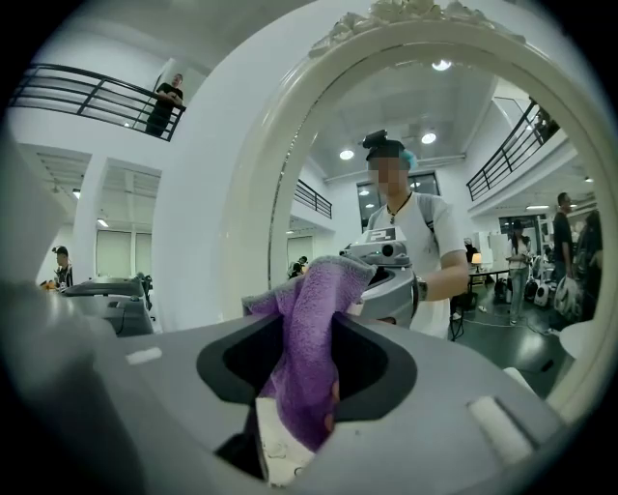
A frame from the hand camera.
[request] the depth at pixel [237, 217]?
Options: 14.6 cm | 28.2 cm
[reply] 14.6 cm
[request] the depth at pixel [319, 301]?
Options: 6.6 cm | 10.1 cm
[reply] 10.1 cm
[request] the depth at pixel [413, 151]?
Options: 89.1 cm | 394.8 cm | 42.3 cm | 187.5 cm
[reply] 394.8 cm
